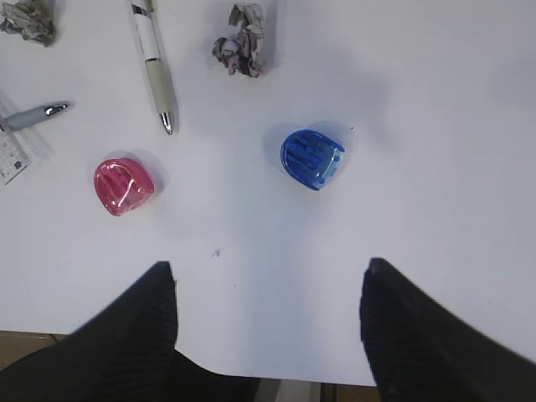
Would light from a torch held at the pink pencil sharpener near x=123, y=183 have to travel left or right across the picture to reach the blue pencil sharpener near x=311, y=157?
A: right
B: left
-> A
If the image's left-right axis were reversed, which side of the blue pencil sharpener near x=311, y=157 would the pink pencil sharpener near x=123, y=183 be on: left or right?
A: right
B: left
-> A
